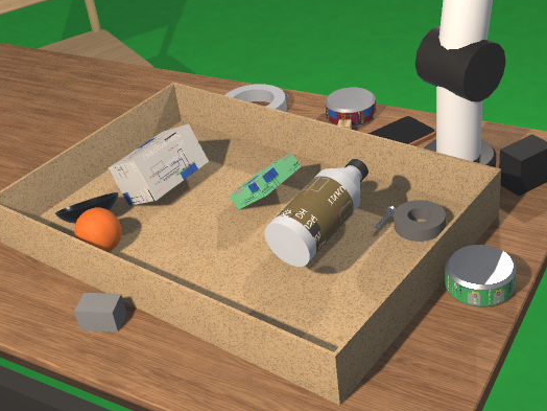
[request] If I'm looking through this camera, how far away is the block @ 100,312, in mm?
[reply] Around 1034 mm
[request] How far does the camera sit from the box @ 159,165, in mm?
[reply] Around 1232 mm
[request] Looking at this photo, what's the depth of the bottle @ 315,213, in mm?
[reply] Around 1022 mm
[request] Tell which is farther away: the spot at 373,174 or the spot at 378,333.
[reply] The spot at 373,174
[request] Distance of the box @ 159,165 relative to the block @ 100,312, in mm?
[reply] Around 278 mm
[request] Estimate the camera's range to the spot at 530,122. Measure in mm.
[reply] Around 2814 mm
